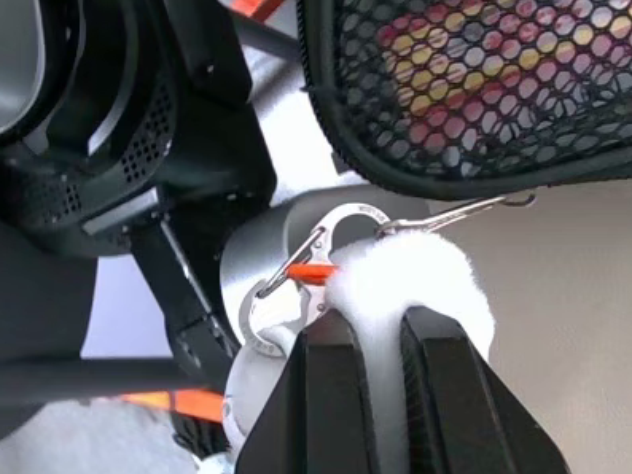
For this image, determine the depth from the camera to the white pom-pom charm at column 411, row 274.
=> 0.097 meters
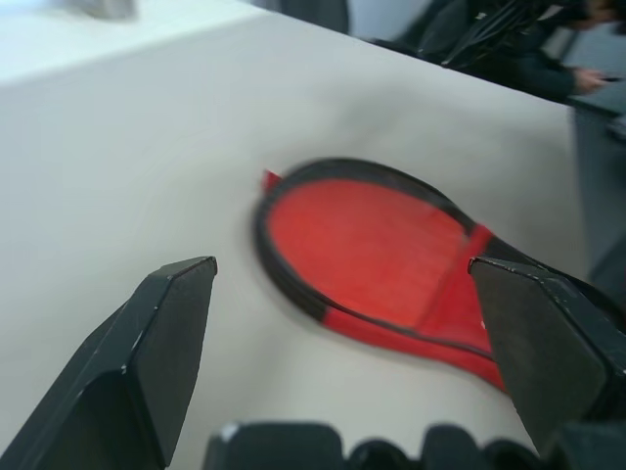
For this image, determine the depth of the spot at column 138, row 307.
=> 0.068 meters
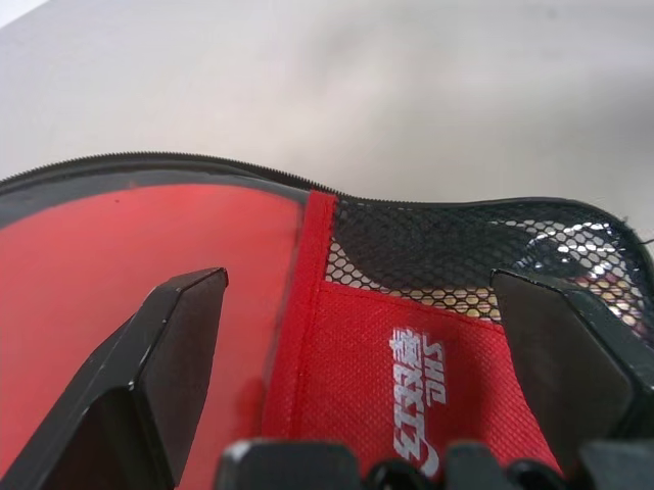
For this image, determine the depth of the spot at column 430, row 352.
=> 0.106 meters
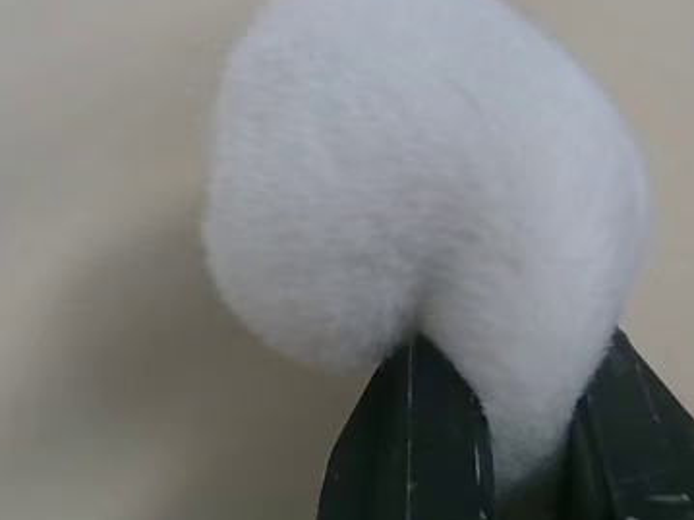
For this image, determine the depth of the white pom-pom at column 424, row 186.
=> 0.070 meters
